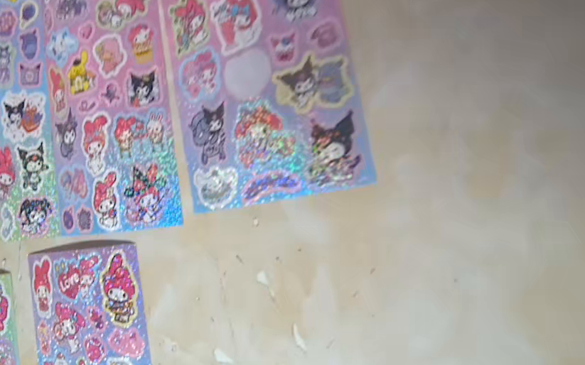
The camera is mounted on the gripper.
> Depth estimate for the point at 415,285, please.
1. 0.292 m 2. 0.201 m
2
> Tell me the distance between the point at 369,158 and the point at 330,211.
0.026 m.
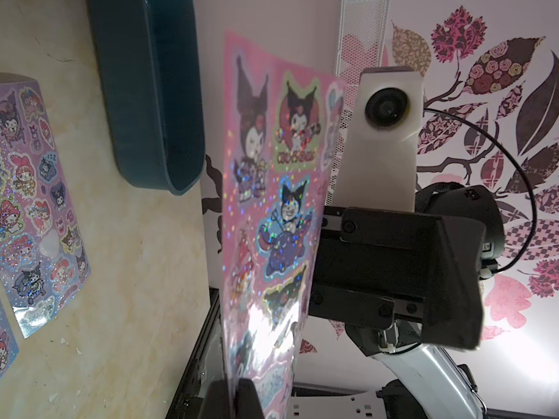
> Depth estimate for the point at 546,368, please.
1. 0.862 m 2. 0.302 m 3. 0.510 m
1
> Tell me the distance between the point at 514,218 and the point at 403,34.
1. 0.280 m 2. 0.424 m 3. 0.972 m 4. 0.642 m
2
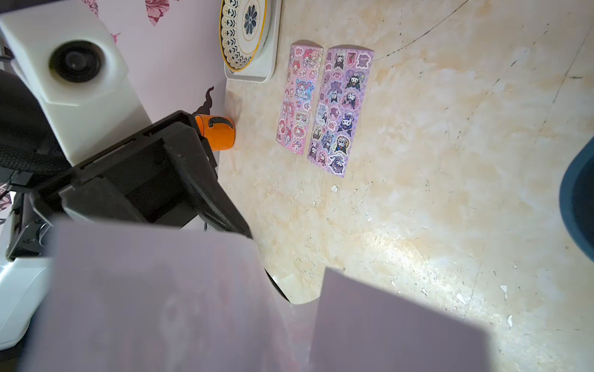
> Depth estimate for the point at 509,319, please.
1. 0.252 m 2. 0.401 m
1
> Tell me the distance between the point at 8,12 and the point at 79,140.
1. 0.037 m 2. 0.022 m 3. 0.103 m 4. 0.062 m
4
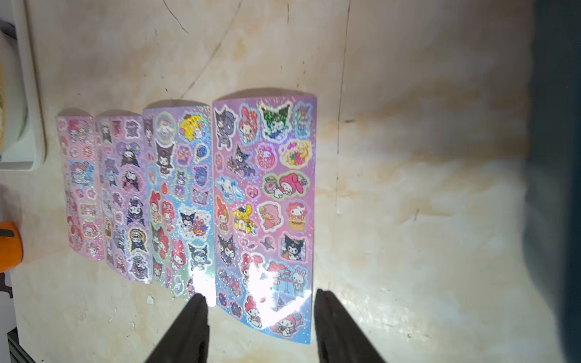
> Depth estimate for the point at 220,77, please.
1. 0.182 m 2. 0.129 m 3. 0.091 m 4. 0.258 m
1
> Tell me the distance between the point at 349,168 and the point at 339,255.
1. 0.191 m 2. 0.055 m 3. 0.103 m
2
